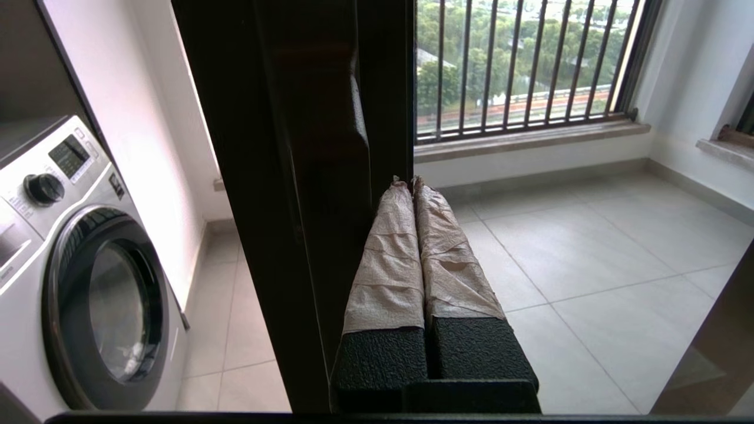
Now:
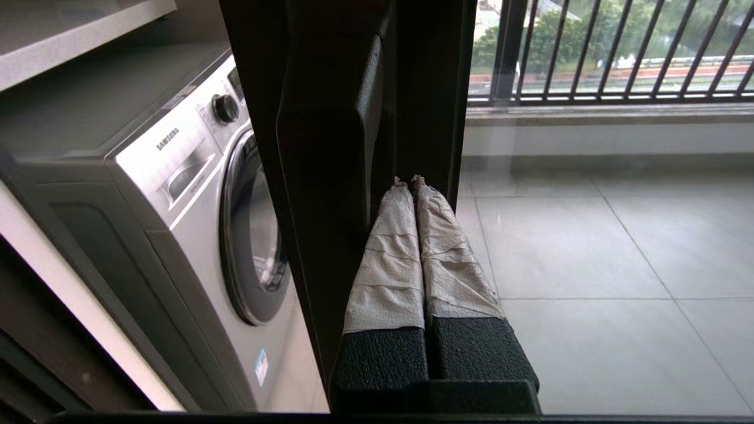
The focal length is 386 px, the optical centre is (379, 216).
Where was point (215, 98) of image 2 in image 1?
[29, 178]
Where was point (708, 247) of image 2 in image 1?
[570, 251]
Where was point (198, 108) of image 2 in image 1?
[5, 191]
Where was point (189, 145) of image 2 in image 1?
out of view
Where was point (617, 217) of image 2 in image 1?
[495, 236]
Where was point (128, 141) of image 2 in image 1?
out of view
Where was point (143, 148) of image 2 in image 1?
out of view
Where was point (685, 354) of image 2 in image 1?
[565, 352]
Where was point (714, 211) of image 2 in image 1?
[571, 219]
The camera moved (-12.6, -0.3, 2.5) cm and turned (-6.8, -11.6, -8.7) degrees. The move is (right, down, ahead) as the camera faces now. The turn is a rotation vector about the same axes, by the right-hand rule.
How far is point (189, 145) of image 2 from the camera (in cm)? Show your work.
Match in image 1: out of view, so can't triangulate
Estimated depth ~ 60.3 cm
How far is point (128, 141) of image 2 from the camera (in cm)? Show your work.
Match in image 1: out of view, so can't triangulate
Estimated depth ~ 52.0 cm
